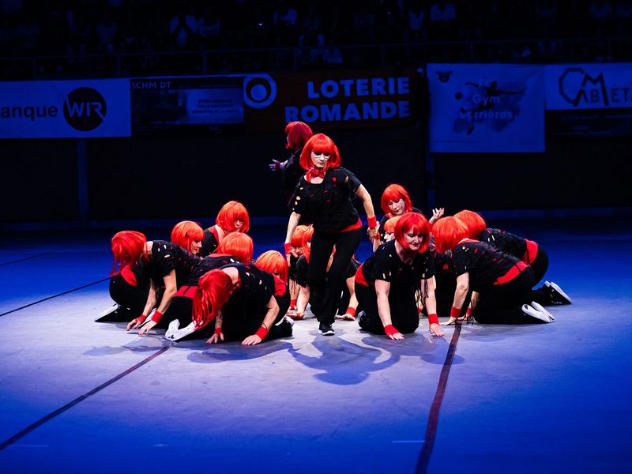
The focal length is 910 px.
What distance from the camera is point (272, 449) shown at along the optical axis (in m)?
4.62

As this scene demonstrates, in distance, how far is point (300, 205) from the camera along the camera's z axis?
24.9 feet

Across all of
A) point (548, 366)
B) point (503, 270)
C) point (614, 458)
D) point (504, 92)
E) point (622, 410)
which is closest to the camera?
point (614, 458)

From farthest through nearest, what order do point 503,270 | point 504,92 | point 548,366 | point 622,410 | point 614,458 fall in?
point 504,92, point 503,270, point 548,366, point 622,410, point 614,458

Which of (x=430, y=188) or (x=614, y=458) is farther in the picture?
(x=430, y=188)

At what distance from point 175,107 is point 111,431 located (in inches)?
567

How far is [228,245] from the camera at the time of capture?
7487 mm

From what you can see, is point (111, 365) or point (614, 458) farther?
point (111, 365)

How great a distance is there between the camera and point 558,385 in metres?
5.75

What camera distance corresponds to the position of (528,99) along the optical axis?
59.6 ft

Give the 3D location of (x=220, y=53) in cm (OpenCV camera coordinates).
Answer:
(-196, -379, 1878)

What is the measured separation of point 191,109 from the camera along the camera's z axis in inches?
739

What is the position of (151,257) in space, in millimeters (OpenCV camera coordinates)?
(-1376, 175, 7603)

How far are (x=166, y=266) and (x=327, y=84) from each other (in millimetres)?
11418

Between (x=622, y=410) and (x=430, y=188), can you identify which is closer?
(x=622, y=410)

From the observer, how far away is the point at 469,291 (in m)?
8.04

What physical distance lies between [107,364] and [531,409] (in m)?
3.13

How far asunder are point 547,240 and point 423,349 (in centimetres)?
853

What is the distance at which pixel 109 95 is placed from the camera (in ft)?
61.6

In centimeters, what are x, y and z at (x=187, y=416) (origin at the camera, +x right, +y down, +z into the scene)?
(-74, 104, 524)

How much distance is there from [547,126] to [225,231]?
452 inches

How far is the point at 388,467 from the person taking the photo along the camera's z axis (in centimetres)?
430

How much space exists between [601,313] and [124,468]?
5.25 m
